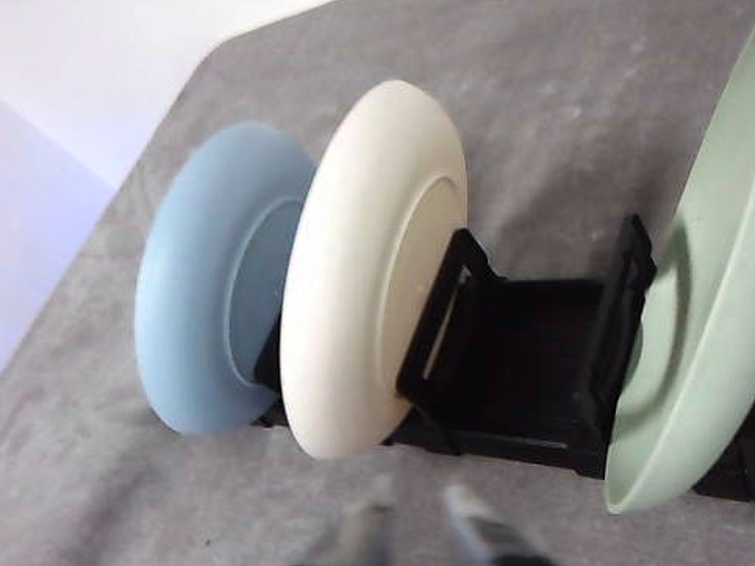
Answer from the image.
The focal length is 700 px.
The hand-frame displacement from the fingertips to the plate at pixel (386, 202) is 0.01m left, 0.03m up and 0.19m forward.
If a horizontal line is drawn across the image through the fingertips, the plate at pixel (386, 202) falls above it.
